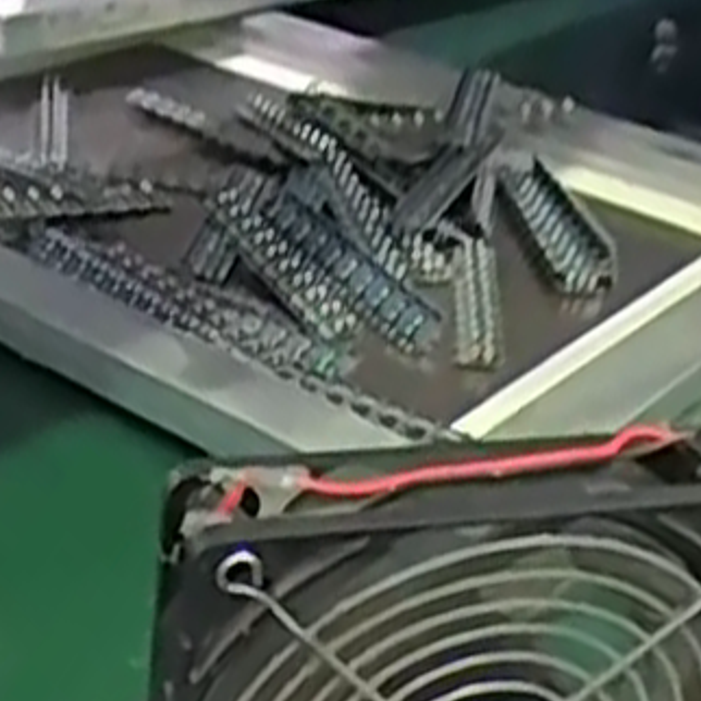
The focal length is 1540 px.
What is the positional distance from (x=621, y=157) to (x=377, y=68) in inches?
6.27

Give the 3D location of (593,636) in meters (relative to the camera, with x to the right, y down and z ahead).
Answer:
(0.046, 0.054, 0.293)

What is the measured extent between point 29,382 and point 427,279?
0.182 meters

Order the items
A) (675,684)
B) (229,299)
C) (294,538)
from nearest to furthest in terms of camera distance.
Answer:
1. (294,538)
2. (675,684)
3. (229,299)

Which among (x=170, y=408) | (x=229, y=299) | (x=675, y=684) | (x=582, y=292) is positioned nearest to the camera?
(x=675, y=684)

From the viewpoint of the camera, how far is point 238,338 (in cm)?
56.2

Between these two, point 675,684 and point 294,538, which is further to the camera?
point 675,684

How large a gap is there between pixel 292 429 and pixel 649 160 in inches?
11.94

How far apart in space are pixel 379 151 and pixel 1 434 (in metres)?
0.271

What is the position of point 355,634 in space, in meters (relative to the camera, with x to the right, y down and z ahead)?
(0.001, 0.052, 0.278)

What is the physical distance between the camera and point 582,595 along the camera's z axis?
286 mm

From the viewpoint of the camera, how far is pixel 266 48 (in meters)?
0.878

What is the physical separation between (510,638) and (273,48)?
63.3 cm

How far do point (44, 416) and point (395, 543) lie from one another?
28.4 centimetres

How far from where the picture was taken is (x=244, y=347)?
0.557 meters

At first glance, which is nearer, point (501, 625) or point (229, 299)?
point (501, 625)

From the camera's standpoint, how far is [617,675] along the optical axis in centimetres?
30.1

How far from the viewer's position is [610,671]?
29.9 centimetres

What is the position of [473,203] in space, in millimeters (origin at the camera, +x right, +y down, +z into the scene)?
(54, -64, 691)

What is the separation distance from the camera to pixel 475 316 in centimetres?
60.9

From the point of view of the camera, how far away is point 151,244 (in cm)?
64.8

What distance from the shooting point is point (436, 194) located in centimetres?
68.3
